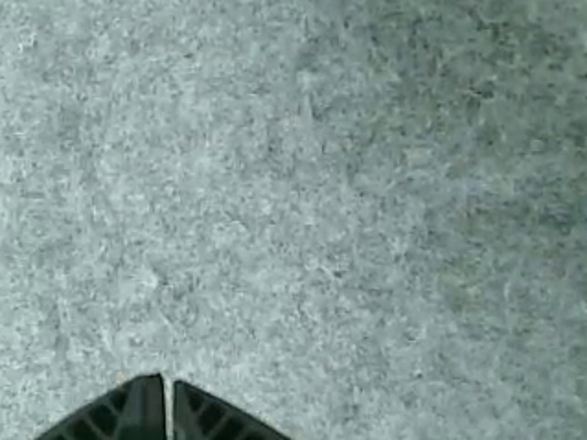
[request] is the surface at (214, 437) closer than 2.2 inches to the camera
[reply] No.
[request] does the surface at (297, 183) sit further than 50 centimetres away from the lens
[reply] No.
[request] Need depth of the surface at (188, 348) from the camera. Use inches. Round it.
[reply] 10 inches.
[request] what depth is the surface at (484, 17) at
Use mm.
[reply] 259 millimetres.
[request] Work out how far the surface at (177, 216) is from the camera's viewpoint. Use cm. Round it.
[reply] 26 centimetres.
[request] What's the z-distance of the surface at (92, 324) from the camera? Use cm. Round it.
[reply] 26 centimetres.
